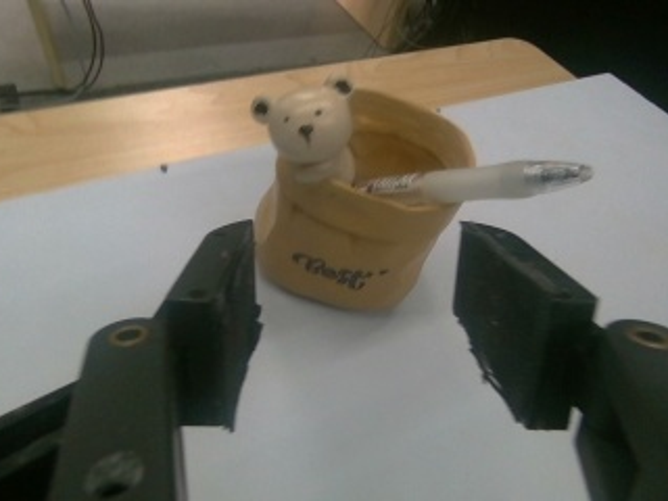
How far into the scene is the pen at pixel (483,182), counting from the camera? 147 millimetres
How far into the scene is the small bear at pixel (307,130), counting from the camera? 146 millimetres
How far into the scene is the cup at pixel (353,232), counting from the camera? 173 millimetres
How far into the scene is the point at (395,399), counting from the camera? 201 millimetres
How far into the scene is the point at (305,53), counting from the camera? 1463 millimetres
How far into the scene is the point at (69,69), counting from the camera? 1220 millimetres
